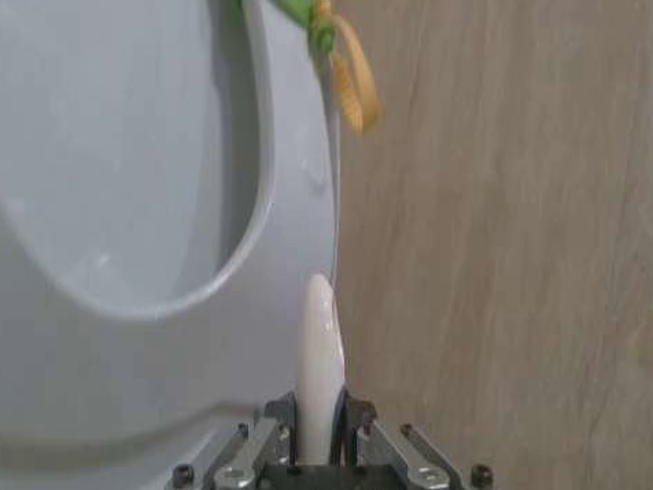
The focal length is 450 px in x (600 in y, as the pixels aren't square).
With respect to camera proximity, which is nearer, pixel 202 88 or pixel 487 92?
pixel 202 88

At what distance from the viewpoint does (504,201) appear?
0.632 meters

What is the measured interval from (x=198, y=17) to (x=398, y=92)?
1.530 ft

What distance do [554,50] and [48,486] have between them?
0.692m

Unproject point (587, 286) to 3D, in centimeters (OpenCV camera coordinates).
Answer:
(31.7, 3.8, 55.2)

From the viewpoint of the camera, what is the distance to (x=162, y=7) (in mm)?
346

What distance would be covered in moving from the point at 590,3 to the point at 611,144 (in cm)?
16.0

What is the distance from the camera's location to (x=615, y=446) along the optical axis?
1.650 feet

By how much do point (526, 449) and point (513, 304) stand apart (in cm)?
13.9

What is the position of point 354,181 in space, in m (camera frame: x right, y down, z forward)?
(0.048, -0.082, 0.788)

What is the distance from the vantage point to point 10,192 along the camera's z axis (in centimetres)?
24.1

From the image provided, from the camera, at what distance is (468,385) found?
1.983 ft

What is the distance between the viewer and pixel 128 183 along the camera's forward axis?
1.028 ft

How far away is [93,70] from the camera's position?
297mm

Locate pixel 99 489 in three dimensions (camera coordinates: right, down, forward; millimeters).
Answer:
(-147, 119, 273)

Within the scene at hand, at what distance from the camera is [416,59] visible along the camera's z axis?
2.522 ft

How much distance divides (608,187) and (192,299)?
0.525 metres

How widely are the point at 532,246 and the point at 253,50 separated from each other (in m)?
0.423

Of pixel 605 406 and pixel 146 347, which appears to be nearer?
pixel 146 347

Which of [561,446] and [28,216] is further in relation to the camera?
[561,446]

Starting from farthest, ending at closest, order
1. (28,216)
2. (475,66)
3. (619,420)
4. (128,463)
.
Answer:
1. (475,66)
2. (619,420)
3. (128,463)
4. (28,216)

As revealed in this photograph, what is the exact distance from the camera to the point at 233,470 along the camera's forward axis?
5.13 inches

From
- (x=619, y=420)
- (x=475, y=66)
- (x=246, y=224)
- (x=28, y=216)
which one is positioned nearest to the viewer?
(x=28, y=216)
